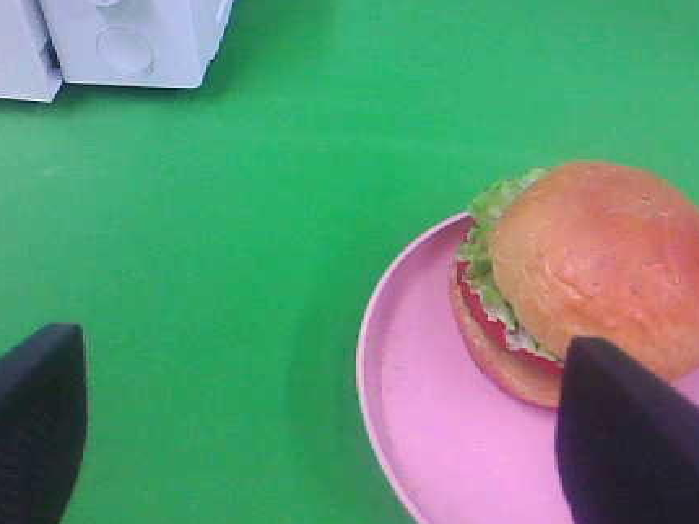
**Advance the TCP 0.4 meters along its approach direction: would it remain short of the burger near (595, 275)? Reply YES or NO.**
NO

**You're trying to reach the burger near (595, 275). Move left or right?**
right

